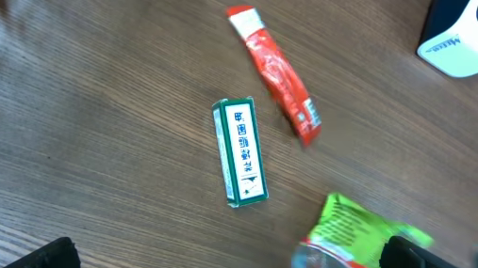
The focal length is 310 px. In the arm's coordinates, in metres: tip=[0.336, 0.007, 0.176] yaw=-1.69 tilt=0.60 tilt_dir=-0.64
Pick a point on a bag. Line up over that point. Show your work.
Bag: at (343, 248)
Spot straight below the gripper: (161, 194)
Offset right in the picture ≈ 0.186 m
Offset up in the picture ≈ -0.060 m
Picture right, in the arm's axes = (cos(yaw), sin(yaw)) = (cos(-1.69), sin(-1.69)) = (-0.119, -0.993)
Picture up, in the arm's axes = (-sin(yaw), cos(yaw)) = (0.993, -0.119)
Move = offset right · picture right + offset up · picture up = 0.186 · (-0.119, -0.993) + (-0.060) · (0.993, -0.119) = (-0.082, -0.178) m
Goal = tip + move = (0.336, 0.007) + (-0.082, -0.178) = (0.254, -0.171) m
Length of the move = √((-0.082)² + (-0.178)²) = 0.196 m
Lined up before the move (within 0.02 m)? 0.196 ≥ 0.02, so no
